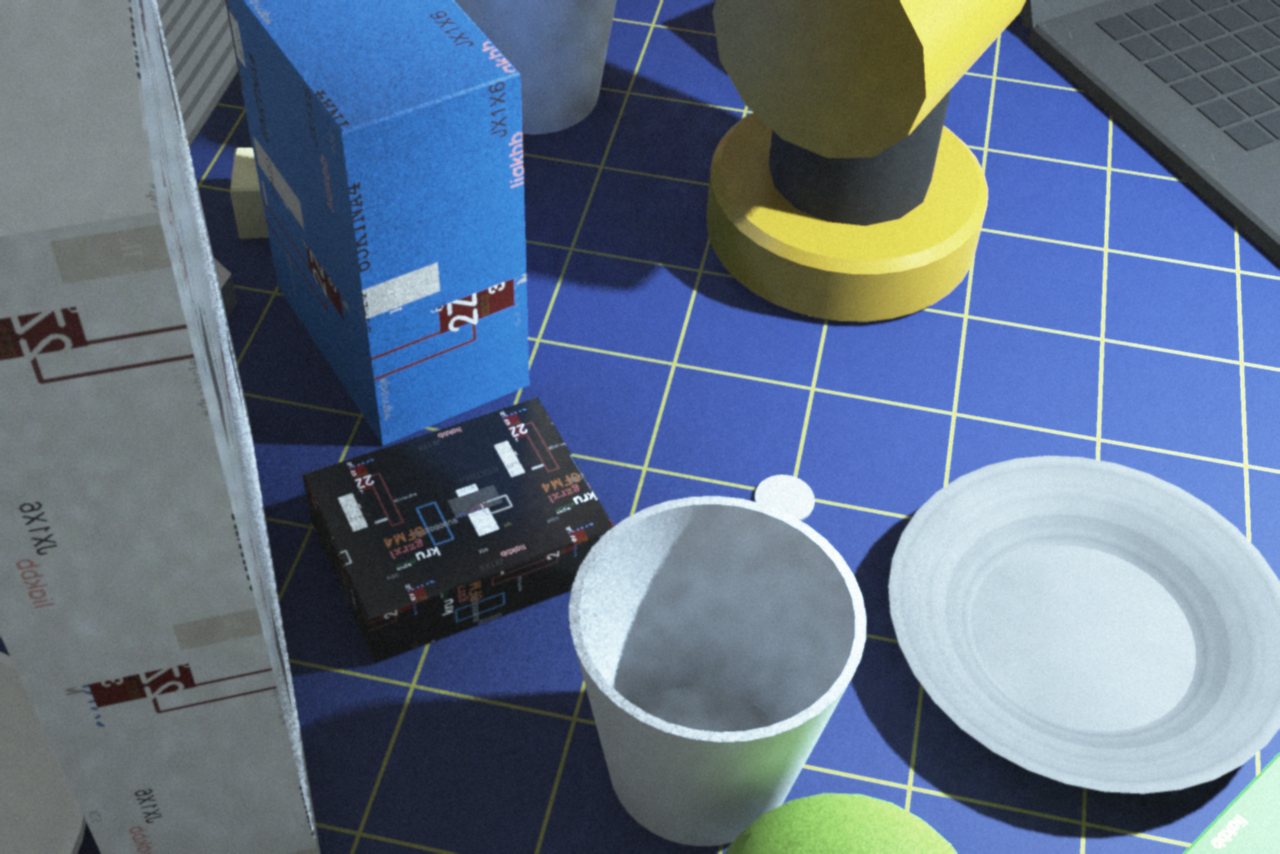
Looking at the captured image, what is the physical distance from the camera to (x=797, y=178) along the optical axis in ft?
2.203

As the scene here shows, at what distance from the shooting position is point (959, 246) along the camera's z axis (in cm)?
67.6

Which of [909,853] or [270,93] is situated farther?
[270,93]

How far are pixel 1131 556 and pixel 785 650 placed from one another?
0.154 metres

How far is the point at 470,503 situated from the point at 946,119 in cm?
33.6

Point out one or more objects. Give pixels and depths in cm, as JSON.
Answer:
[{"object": "coin", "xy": [786, 495], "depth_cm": 62.2}]

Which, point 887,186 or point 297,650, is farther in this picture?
point 887,186

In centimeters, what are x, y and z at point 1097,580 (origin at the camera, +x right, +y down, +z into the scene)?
(16.7, 5.6, 59.8)

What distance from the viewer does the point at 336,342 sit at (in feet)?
2.087

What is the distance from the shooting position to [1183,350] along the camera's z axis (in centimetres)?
68.3

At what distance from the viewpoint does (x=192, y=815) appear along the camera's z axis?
466mm

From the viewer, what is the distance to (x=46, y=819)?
20.27 inches

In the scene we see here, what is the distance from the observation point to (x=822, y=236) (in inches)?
26.43

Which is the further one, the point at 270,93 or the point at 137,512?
the point at 270,93

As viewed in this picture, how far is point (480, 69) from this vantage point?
1.785ft

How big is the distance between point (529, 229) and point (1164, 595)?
1.012 ft

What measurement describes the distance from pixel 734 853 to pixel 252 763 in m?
0.137

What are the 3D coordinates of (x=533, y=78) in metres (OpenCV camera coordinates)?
(-0.048, -0.156, 0.735)
